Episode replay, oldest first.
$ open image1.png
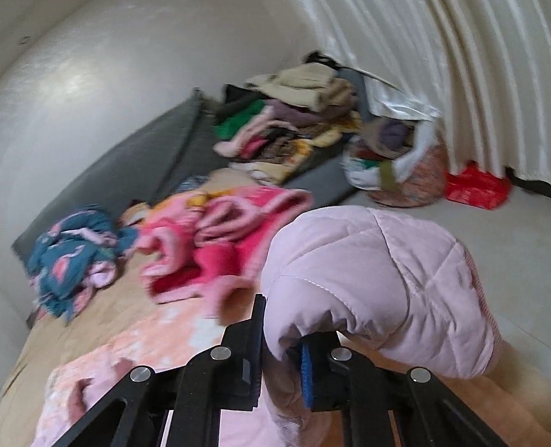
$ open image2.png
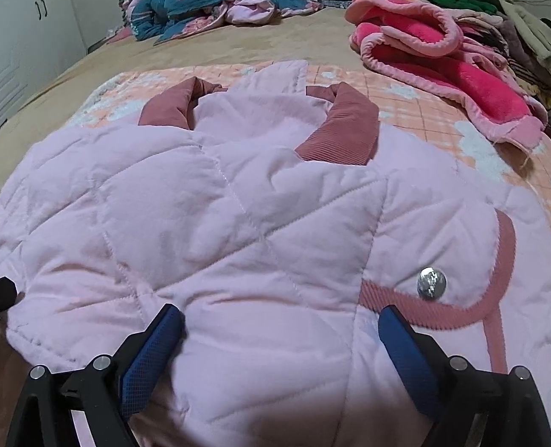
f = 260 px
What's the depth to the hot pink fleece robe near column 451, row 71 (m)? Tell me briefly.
That's 0.34 meters.
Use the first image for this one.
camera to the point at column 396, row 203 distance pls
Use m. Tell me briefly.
1.23 meters from the camera.
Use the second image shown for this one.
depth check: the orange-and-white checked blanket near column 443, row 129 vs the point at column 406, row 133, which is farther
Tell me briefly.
The orange-and-white checked blanket near column 443, row 129 lies farther out.
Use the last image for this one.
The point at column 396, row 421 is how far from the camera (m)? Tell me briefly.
Estimated at 0.06 meters.
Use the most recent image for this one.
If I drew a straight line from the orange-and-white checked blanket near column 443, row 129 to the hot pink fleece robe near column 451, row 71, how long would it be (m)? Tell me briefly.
Around 0.20 meters.
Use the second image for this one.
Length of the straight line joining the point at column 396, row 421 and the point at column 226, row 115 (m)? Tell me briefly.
Straight line: 0.27 meters.
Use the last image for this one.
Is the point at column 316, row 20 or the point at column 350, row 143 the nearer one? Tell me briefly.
Pretty sure it's the point at column 350, row 143.
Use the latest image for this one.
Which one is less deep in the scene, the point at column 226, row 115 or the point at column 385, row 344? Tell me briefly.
The nearer one is the point at column 385, row 344.
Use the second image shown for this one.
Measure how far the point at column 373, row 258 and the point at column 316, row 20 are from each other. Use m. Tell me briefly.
Approximately 0.98 meters.
